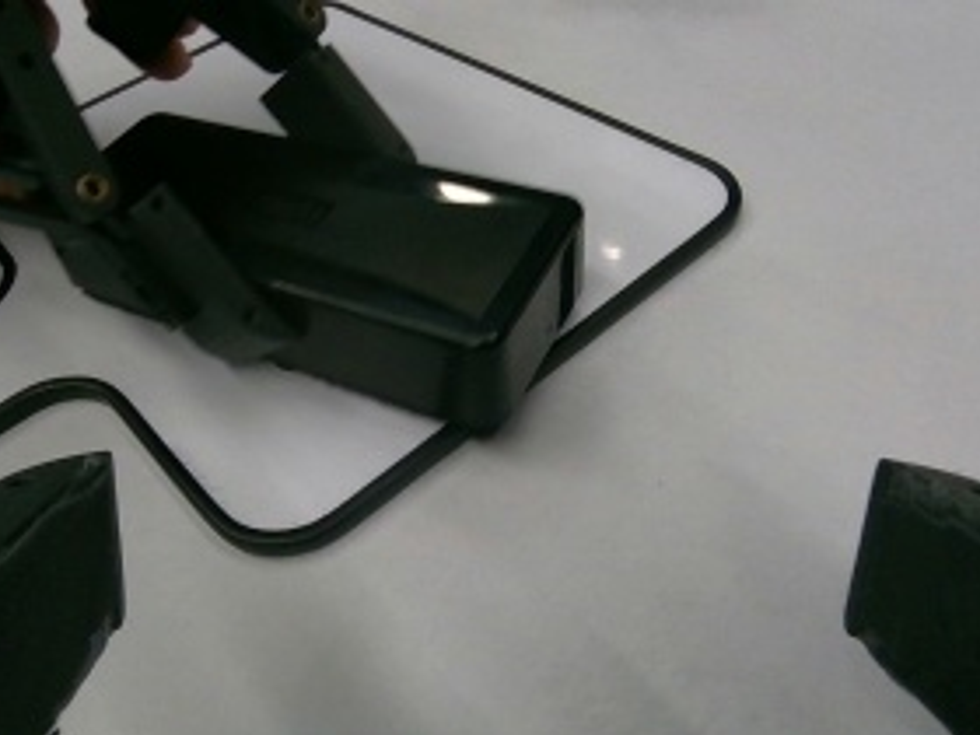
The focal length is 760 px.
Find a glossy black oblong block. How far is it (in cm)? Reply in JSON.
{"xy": [414, 260], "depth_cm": 15.6}
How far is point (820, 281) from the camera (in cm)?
18.2
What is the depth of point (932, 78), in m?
0.226
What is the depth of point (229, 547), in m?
0.158
